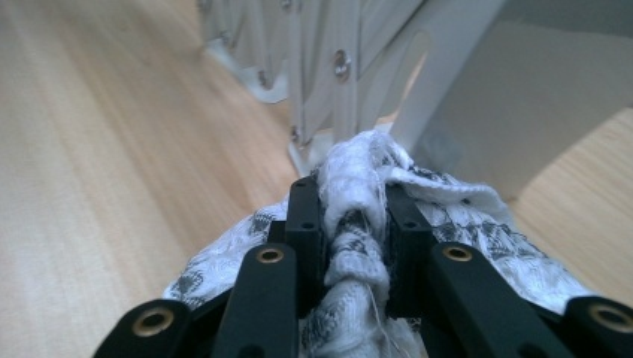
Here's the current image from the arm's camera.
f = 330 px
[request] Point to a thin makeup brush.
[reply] Not in the image.
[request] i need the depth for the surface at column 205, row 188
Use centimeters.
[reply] 17.9
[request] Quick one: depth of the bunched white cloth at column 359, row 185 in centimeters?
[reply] 8.1
